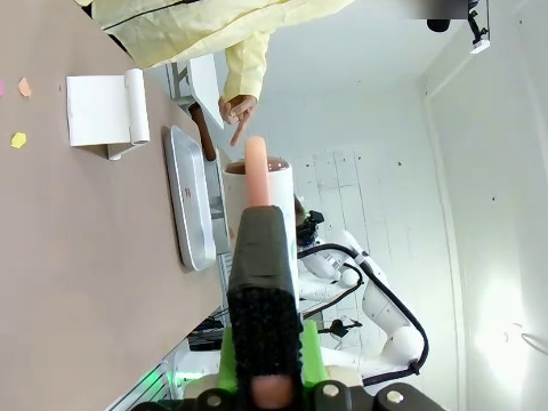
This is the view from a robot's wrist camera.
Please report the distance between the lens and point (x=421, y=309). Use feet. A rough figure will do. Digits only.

12

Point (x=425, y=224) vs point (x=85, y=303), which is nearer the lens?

point (x=85, y=303)

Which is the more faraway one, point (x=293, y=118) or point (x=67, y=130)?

point (x=293, y=118)

